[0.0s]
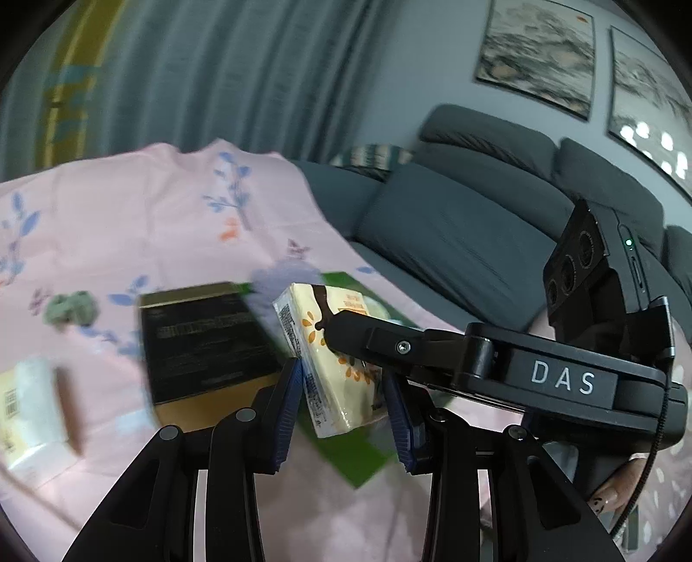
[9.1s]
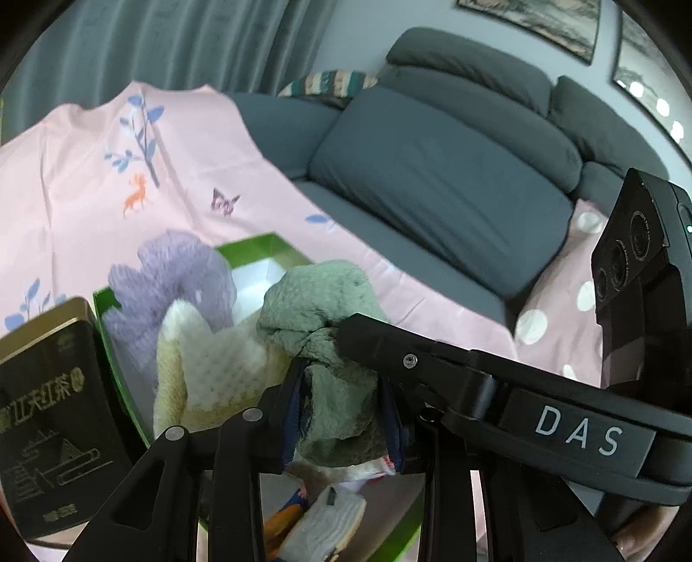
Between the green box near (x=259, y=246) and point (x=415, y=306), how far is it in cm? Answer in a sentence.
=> My estimate is 24.2 centimetres.
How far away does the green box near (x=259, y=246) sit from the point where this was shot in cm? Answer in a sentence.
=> I'd estimate 27.2 centimetres.
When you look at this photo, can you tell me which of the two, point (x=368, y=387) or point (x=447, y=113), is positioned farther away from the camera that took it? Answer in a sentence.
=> Point (x=447, y=113) is the farther one.
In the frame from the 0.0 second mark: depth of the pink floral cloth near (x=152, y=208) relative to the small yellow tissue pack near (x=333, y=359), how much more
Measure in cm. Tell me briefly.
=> Around 33.2 centimetres, I think.
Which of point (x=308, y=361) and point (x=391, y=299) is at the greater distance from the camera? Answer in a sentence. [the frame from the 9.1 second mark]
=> The more distant is point (x=391, y=299).
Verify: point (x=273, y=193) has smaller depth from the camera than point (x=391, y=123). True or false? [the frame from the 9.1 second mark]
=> True.
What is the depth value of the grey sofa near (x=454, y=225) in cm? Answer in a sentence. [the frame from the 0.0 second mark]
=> Its depth is about 72.2 centimetres.
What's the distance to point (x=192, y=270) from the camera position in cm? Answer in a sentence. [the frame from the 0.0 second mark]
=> The camera is 43.3 centimetres from point (x=192, y=270).
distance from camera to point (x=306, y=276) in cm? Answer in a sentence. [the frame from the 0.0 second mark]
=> The depth is 34.0 centimetres.
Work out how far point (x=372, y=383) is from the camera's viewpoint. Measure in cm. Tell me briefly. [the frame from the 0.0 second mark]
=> Somewhere near 11.5 centimetres.
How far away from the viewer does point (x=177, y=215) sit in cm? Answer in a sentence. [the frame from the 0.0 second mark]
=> It's roughly 48.5 centimetres from the lens.
